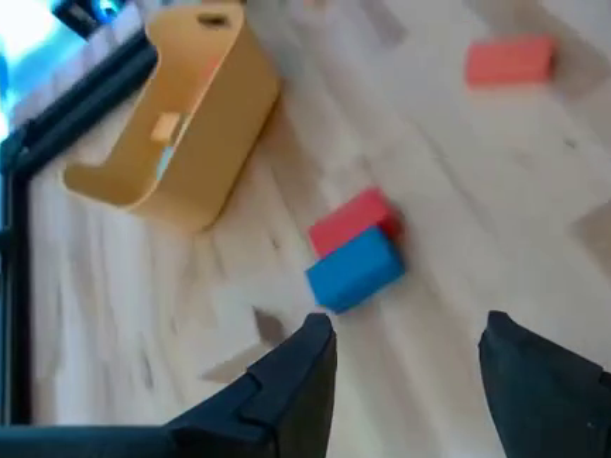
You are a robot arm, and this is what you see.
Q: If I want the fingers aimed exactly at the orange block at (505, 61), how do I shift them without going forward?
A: Right: 0.091 metres / up: 0.077 metres.
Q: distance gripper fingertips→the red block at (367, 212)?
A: ~0.213 metres.
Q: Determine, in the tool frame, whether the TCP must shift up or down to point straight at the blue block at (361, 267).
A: Down.
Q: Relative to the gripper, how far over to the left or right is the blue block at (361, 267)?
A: Left: 0.012 metres.
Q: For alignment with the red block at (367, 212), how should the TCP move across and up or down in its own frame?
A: Left: 0.008 metres / down: 0.022 metres.
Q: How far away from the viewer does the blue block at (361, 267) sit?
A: ~0.303 metres.
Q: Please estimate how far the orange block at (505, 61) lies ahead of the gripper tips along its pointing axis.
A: ~0.260 metres.
